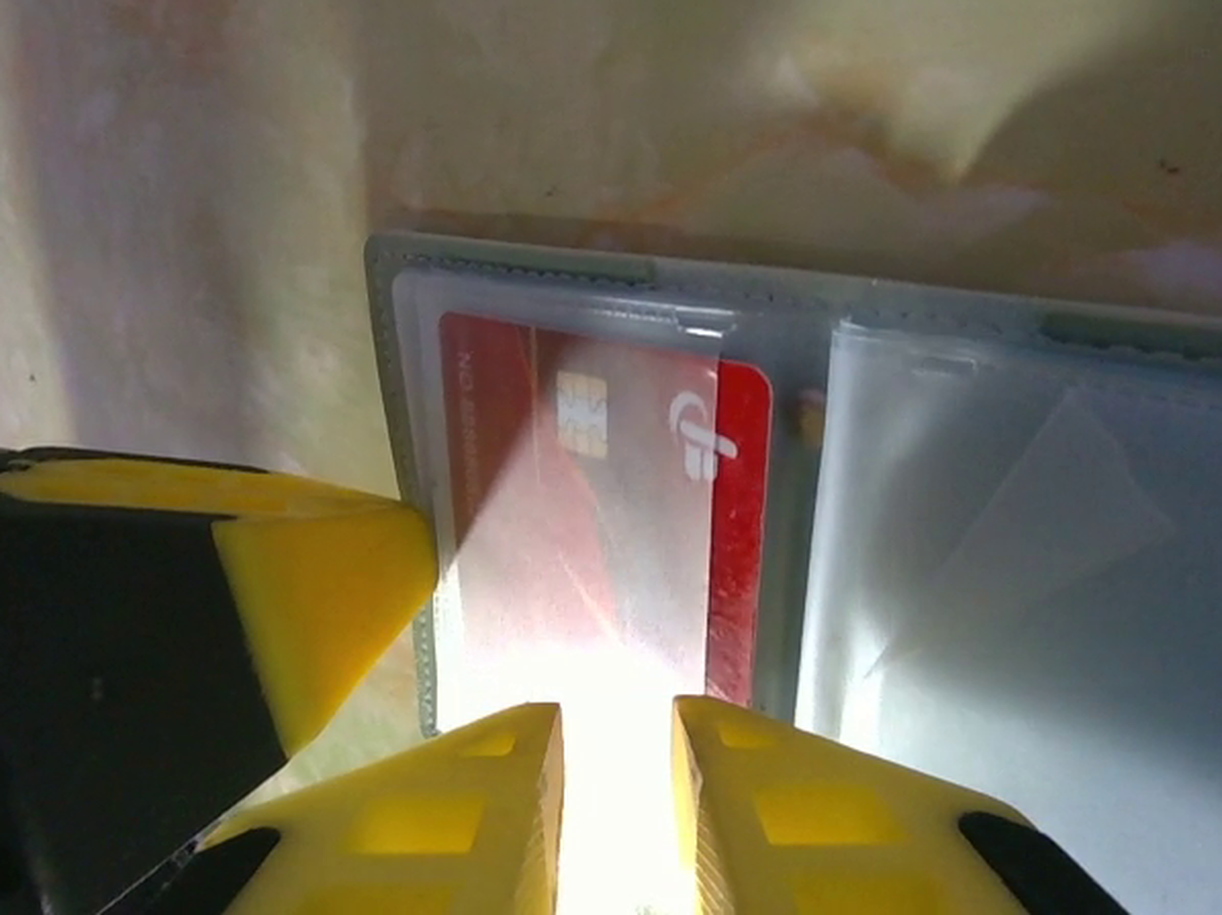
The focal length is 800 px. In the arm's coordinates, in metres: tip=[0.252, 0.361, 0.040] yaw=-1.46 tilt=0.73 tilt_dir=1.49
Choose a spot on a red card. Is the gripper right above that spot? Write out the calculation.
Red card: pixel (618, 487)
Going straight down, the gripper lands at: (692, 677)
Error right in the picture ~ -0.011 m
Error up in the picture ~ 0.023 m
Picture right, in the arm's axes = (cos(yaw), sin(yaw)) = (cos(-1.46), sin(-1.46)) = (0.111, -0.994)
Picture up, in the arm's axes = (-sin(yaw), cos(yaw)) = (0.994, 0.111)
Move = error right * picture right + error up * picture up = -0.011 * (0.111, -0.994) + 0.023 * (0.994, 0.111) = (0.022, 0.013) m
Target = tip + move = (0.252, 0.361) + (0.022, 0.013) = (0.274, 0.374) m
Length of the move = sqrt(0.022**2 + 0.013**2) = 0.026 m
Lined up (within 0.02 m)? 0.026 >= 0.02, so no
